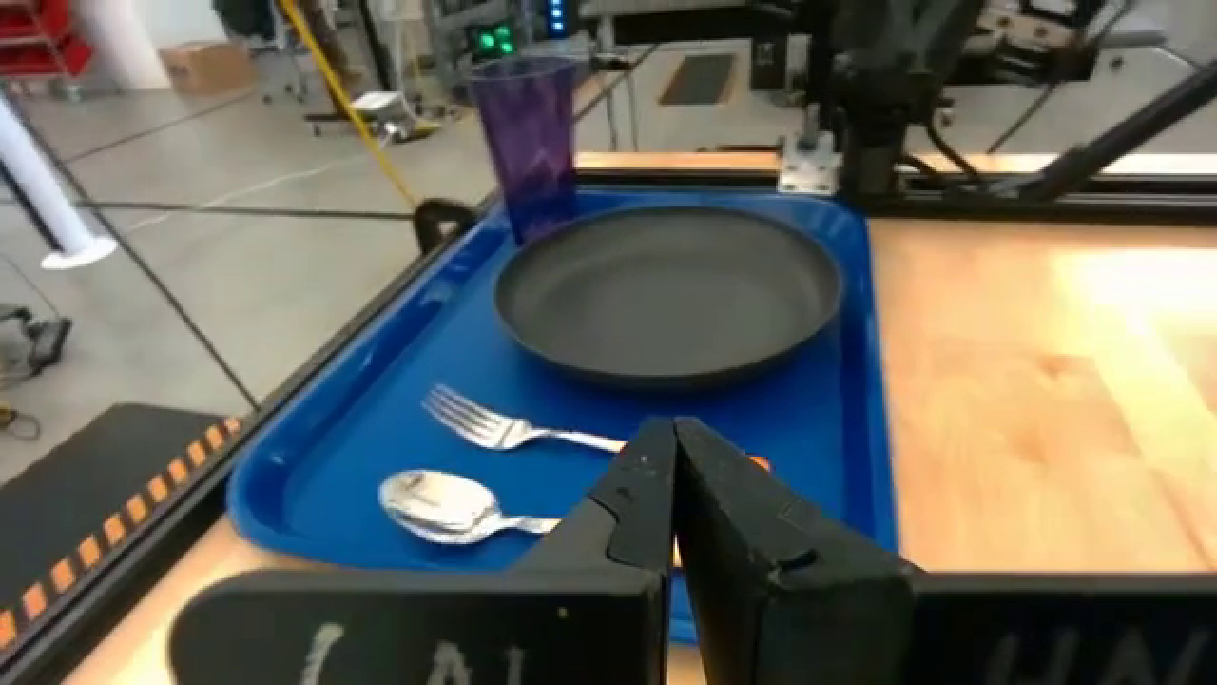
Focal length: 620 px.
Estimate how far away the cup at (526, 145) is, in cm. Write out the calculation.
True size: about 7.6 cm
Edge pixels: (490, 157), (572, 132)
Size in the image = sqrt((572 - 490)^2 + (157 - 132)^2) = 86 px
Distance = focal length * true size / size in the image = 620 * 7.6 / 86 = 54.8 cm
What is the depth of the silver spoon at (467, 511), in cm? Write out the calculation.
True size: about 3.4 cm
Edge pixels: (456, 544), (477, 482)
Size in the image = sqrt((477 - 456)^2 + (544 - 482)^2) = 65 px
Distance = focal length * true size / size in the image = 620 * 3.4 / 65 = 32.4 cm
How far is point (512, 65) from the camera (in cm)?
52.6
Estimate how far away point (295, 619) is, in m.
0.036
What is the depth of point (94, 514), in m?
1.584
